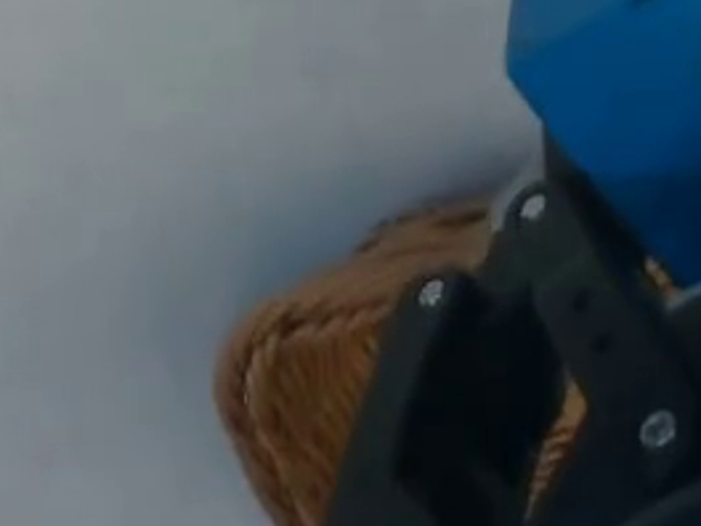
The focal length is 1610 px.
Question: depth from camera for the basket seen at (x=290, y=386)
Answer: ~41.0 centimetres

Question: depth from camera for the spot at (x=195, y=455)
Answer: ~50.1 centimetres

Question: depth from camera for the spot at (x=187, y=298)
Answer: ~46.5 centimetres

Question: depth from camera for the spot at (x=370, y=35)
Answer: ~40.9 centimetres

